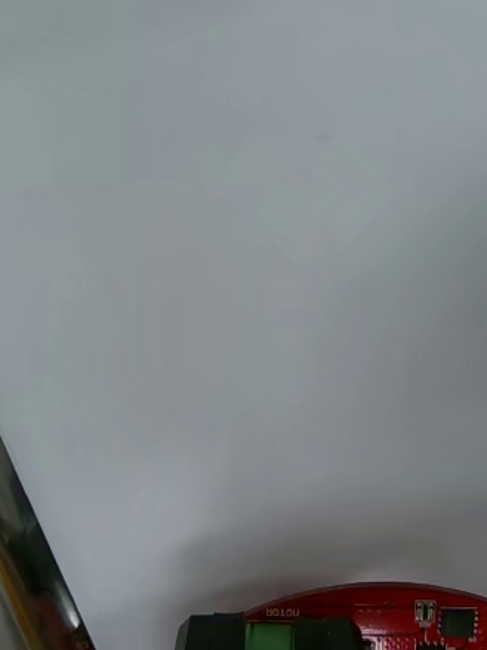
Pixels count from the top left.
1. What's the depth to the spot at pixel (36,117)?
10.7 centimetres, roughly.
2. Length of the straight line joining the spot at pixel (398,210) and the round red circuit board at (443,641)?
It comes to 8.3 centimetres.
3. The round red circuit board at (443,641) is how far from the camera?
I'd say 10.6 centimetres.
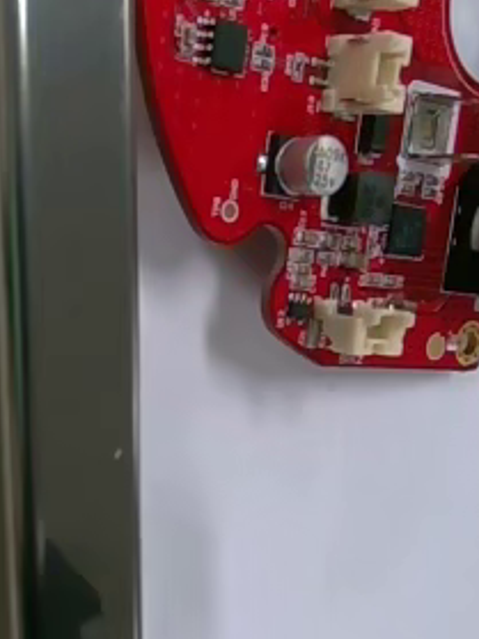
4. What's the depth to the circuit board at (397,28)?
12.0 centimetres, roughly.
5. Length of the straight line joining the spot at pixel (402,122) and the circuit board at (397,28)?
It comes to 1.1 centimetres.
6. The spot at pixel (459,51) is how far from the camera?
I'd say 13.0 centimetres.
